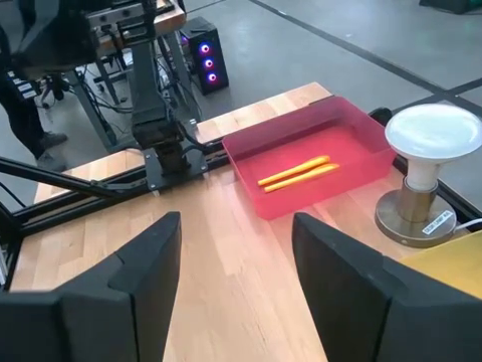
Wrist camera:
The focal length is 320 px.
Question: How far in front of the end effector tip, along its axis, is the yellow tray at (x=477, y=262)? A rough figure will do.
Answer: About 0.24 m, forward only.

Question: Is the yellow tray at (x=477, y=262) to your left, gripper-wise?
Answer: No

